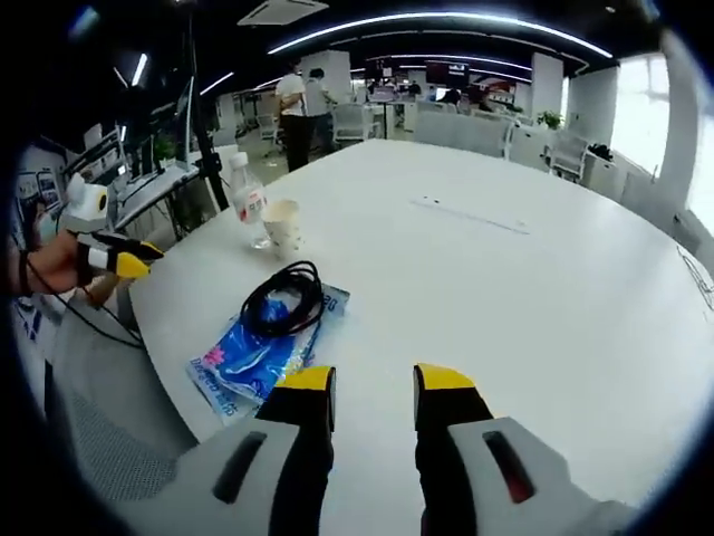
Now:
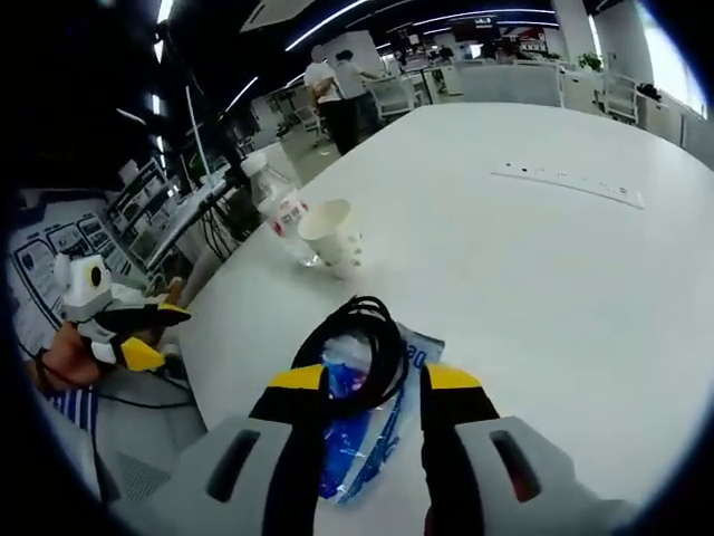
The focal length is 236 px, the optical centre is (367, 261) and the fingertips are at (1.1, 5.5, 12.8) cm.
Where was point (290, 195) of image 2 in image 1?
[258, 190]
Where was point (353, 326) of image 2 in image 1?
[288, 285]
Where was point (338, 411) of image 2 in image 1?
[266, 333]
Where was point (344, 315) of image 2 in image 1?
[284, 274]
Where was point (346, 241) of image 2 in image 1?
[293, 229]
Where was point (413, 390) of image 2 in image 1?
[325, 325]
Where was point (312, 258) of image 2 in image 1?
[263, 241]
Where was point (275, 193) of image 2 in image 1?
[247, 186]
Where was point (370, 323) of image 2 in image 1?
[302, 282]
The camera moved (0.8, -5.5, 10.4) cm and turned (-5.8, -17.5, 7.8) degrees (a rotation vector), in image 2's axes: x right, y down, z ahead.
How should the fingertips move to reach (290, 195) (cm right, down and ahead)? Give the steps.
In image 1: (258, 190)
Lens distortion: too large to triangulate
Estimated depth ≈ 27.1 cm
Right of the camera ≈ -9.5 cm
Down from the camera ≈ -8.1 cm
Offset = (right, down, depth) − fingertips = (-9.5, -8.1, 27.1) − (1.1, 5.5, 12.8) = (-10.6, -13.6, 14.3) cm
Would closing now pinch that exact spot? no
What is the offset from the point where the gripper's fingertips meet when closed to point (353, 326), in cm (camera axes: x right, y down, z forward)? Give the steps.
In image 1: (288, 285)
Lens distortion: small
Corrected for the turn = (288, 285) rotated by (5.8, 17.5, -7.8) degrees = (365, 265)
Parallax in y = 265 − 326 = -61 px
Pixels from centre = 265 − 261 = 4 px
Depth = (focal length × move down − pixels from centre × move ahead) / parallax = (236 × (-5.5) − 4 × 10.4) / (-61) = (-1298 − 41.6) / (-61) = -1339.6 / (-61) = 22.0 cm
Right of the camera ≈ -1.4 cm
Down from the camera ≈ 6.2 cm
Offset = (right, down, depth) − fingertips = (-1.4, 6.2, 22.0) − (1.1, 5.5, 12.8) = (-2.5, 0.7, 9.2) cm
Would closing now pinch that exact spot? no
